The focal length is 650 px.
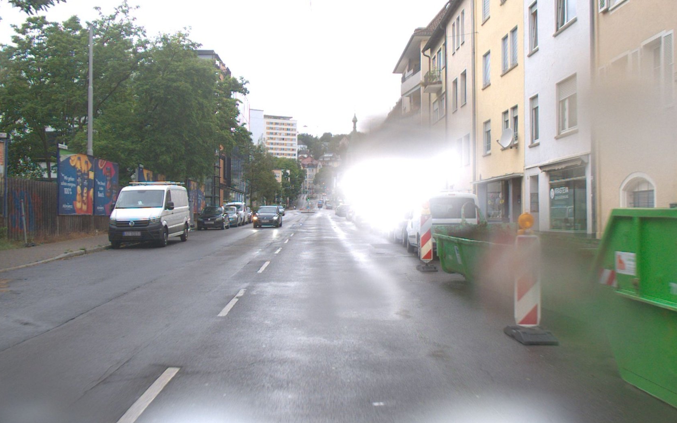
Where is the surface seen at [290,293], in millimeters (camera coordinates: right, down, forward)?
(-804, 1305, 10824)

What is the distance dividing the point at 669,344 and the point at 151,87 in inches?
1488

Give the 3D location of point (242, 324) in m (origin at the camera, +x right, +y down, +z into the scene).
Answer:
(-1.17, 1.31, 7.95)

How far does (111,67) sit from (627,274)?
3798 centimetres

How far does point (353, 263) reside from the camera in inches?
647

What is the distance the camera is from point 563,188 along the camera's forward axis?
21.5 m

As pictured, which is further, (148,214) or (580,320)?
(148,214)

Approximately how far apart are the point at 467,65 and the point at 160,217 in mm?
18067

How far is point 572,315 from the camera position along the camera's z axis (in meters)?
9.25

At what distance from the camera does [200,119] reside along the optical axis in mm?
42464

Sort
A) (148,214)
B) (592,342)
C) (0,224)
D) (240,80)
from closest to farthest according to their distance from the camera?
(592,342) < (0,224) < (148,214) < (240,80)

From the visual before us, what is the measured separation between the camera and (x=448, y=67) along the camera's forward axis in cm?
3878

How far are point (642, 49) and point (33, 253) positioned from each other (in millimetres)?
17707

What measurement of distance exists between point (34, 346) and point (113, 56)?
37677 millimetres

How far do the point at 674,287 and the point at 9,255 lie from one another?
1828cm

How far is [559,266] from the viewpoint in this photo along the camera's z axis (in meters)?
8.54

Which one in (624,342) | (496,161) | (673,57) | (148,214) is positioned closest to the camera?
(624,342)

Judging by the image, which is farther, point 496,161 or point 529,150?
point 496,161

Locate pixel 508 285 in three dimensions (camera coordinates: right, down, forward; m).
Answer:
(2.99, 1.24, 11.52)

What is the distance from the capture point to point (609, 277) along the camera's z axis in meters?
6.19

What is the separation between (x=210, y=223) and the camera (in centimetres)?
3980

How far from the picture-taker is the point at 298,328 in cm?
768

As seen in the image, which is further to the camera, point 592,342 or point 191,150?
point 191,150
